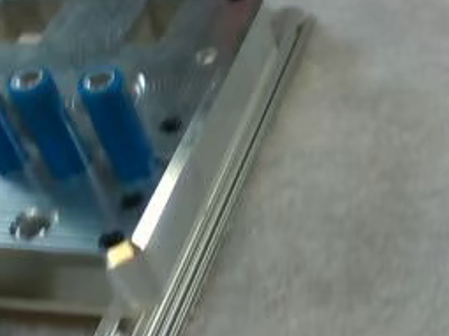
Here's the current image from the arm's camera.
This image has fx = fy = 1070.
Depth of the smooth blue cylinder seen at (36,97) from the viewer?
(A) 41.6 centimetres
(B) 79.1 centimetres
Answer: A
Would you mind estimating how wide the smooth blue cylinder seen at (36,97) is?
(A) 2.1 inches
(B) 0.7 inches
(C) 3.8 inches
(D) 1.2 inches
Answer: B
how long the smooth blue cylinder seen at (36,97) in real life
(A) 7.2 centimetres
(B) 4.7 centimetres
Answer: B
